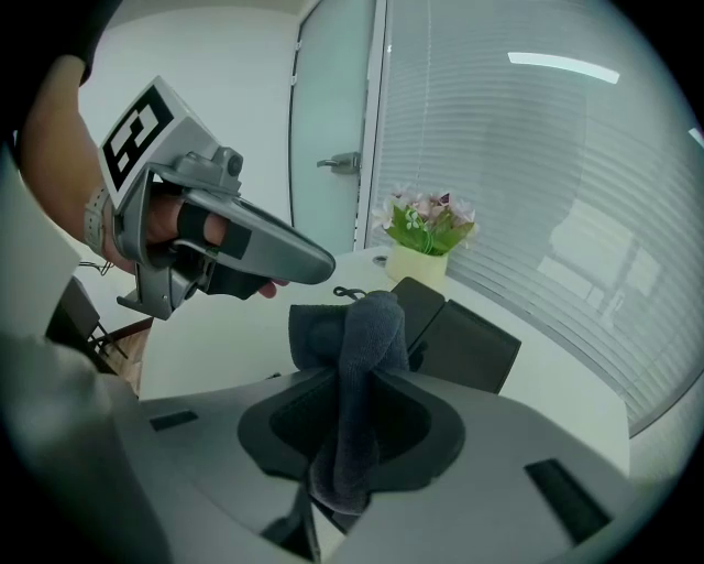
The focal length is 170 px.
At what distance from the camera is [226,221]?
0.267ft

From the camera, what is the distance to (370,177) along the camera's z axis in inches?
19.81

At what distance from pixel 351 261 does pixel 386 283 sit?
124mm

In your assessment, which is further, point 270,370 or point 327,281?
point 327,281

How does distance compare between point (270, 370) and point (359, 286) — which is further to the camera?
point (359, 286)

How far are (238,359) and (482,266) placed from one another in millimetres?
500

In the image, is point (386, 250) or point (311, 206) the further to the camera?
point (311, 206)

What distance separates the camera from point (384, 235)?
0.558 m

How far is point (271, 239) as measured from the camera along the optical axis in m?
0.093

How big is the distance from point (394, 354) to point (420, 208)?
280 mm

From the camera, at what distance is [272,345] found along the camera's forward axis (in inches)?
8.21

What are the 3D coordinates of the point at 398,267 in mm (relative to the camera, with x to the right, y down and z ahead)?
(94, -31, 339)

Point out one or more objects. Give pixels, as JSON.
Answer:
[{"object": "dark grey cloth", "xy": [367, 332]}]

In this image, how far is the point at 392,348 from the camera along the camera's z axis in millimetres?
101

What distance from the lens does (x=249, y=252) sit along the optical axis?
3.59 inches

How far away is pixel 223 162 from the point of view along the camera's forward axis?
3.79 inches

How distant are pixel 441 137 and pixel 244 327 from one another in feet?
1.878

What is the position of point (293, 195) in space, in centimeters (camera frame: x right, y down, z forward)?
(-47.0, -67.3, 116.4)
